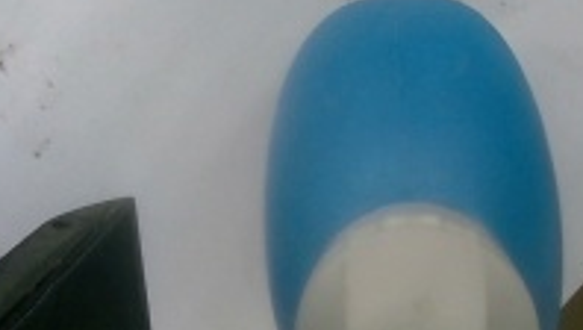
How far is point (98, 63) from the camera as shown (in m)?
0.279

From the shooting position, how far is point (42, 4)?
0.279 metres

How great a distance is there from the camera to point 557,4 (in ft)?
0.799

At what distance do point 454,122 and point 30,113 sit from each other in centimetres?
23.6

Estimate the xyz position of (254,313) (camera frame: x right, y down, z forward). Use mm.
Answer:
(-16, 67, 287)

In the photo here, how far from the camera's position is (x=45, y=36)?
28.1 centimetres

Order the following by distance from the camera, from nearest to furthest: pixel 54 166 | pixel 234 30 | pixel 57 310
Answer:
pixel 57 310, pixel 234 30, pixel 54 166

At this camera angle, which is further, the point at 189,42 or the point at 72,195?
the point at 72,195

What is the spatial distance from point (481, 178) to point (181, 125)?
20.2 centimetres

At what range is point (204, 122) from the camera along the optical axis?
275mm

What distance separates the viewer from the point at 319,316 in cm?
8.2

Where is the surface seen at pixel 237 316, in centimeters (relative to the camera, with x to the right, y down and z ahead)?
(-2.4, 6.8, 28.9)

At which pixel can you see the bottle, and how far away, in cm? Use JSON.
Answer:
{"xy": [413, 142], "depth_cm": 9.3}

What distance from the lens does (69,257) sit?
0.082m

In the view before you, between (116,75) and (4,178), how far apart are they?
71 millimetres

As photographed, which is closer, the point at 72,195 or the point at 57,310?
the point at 57,310

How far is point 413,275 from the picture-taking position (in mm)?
77

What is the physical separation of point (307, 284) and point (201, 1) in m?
0.201
